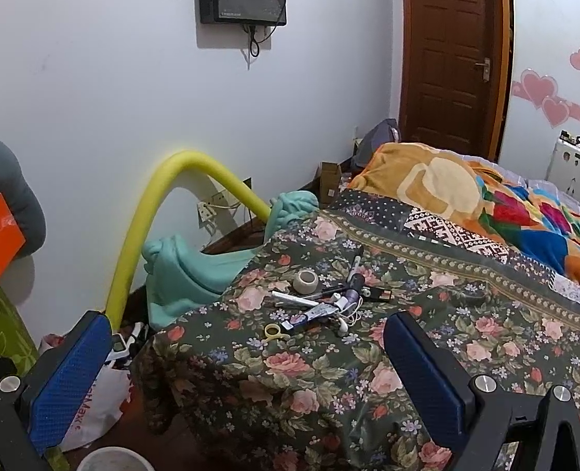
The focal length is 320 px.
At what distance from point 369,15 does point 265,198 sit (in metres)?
1.637

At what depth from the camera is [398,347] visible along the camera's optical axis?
0.349 ft

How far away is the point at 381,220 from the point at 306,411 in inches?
18.71

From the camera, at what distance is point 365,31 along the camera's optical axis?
75.17 inches

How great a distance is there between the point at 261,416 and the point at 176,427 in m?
0.535

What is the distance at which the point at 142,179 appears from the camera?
93.4cm

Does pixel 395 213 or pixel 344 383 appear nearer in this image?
pixel 344 383

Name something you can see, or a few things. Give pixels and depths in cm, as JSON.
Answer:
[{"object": "white pen", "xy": [295, 299], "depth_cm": 48.3}, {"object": "floral bedspread", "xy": [308, 381], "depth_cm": 36.8}, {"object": "white plastic bag", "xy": [95, 402], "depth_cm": 63.5}, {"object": "squeezed tube", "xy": [315, 314], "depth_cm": 45.9}]

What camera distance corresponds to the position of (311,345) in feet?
1.426

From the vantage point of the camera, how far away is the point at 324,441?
34.3 cm

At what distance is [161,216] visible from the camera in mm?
1045

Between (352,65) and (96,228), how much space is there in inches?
72.49

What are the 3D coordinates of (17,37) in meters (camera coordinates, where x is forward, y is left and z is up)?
(0.438, 0.630, 0.479)

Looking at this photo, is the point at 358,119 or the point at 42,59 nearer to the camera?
the point at 42,59

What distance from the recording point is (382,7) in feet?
6.765

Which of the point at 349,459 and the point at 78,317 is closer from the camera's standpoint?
the point at 349,459

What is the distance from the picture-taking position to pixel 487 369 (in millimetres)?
399

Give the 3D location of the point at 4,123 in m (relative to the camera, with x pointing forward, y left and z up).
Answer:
(0.505, 0.675, 0.272)
